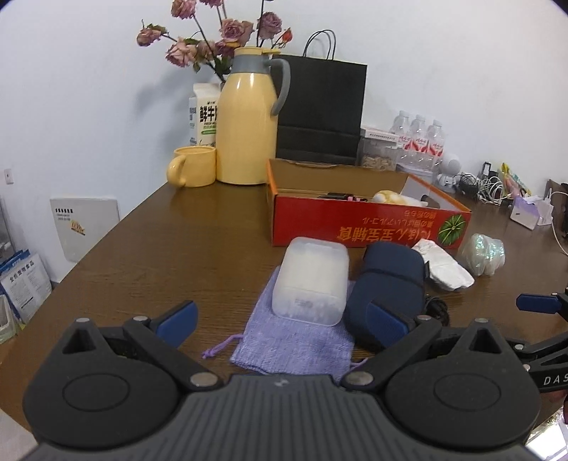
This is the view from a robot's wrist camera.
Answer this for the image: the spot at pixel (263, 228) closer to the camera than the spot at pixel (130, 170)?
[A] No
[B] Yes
B
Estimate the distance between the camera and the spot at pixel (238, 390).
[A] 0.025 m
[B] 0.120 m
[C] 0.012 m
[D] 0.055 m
D
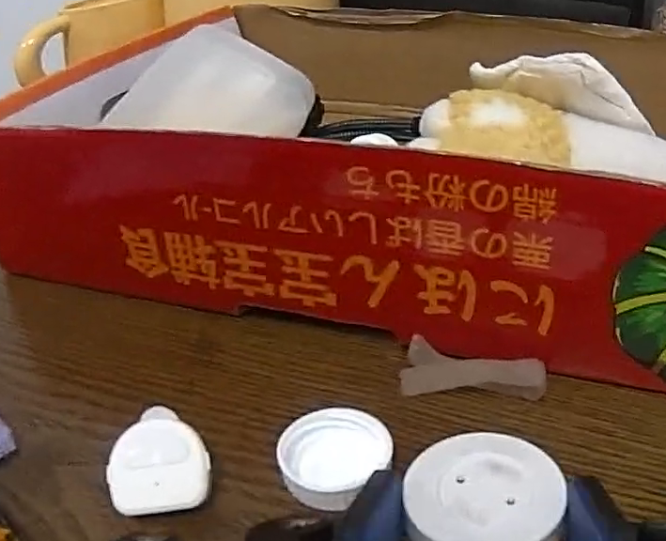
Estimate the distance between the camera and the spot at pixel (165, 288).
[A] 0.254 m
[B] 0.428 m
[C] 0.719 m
A
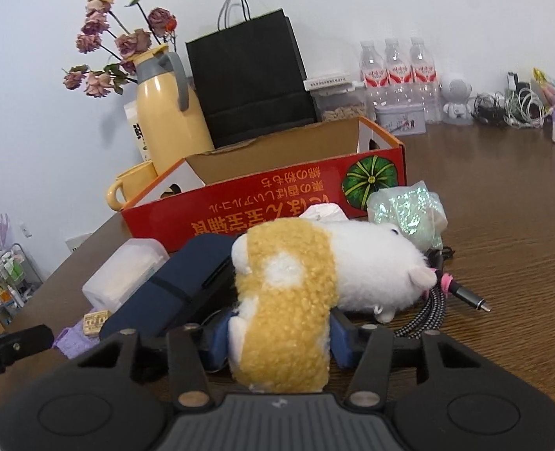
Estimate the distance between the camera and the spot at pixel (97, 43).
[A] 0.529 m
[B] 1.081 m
A
